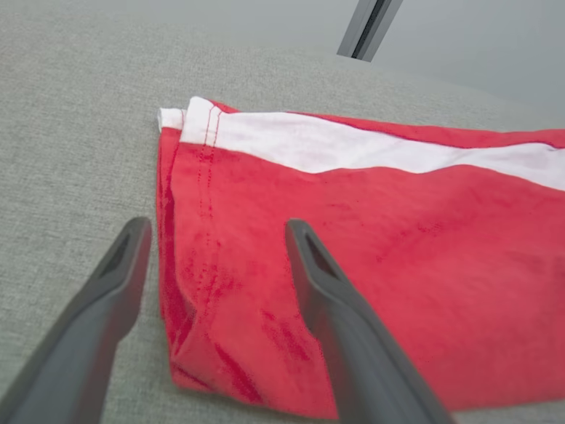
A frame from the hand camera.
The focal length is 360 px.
Operator: Need depth of pixel [130, 156] from the camera. Report lengths in millimetres.
Robot: 174
Operator: Find the real distance, not the image one, between pixel [130, 156] and pixel [41, 148]. Report lengths in millimetres.
Robot: 43
Operator: Estimate how far pixel [275, 285] lies from pixel [459, 388] in the physical scene. Report lengths in millimetres.
Robot: 78
Operator: Which has the larger depth value, pixel [59, 388] or pixel [459, 388]?
Robot: pixel [459, 388]
Operator: What's the camera depth reading for pixel [362, 199]? Report lengths in millimetres.
Robot: 187
Operator: Is pixel [275, 285] more remote from the camera than pixel [198, 125]? True or false?
Robot: False
Operator: how far is it pixel [59, 388] to pixel [362, 199]
Report lengths in millimetres.
Robot: 157
